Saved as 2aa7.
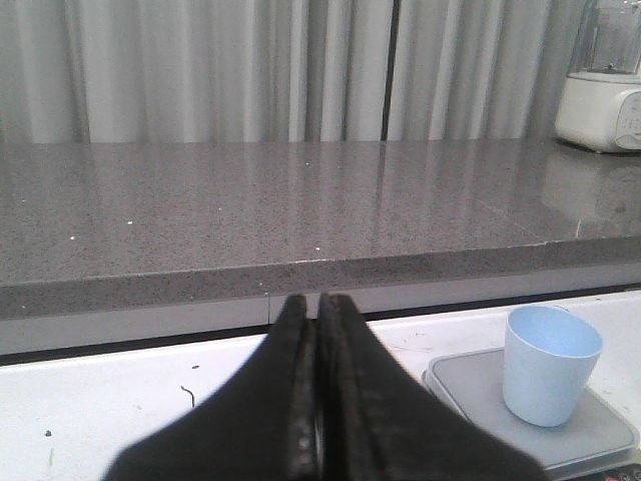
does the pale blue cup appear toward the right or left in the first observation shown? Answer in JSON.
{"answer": "right"}
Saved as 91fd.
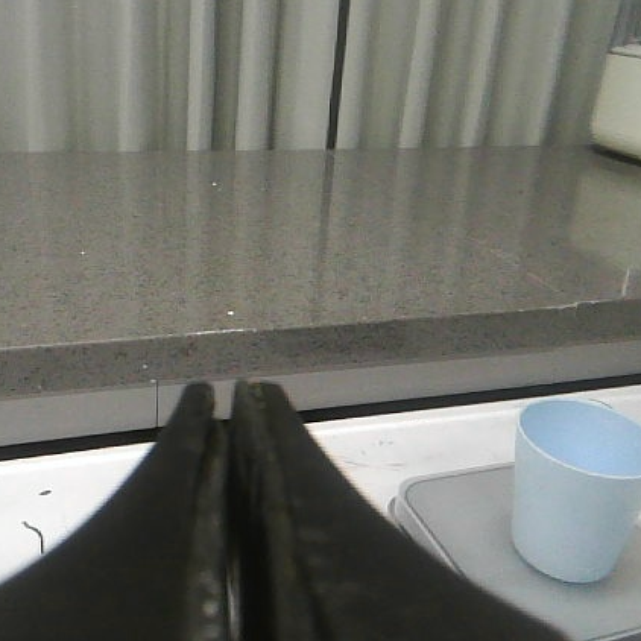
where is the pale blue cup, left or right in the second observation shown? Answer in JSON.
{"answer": "right"}
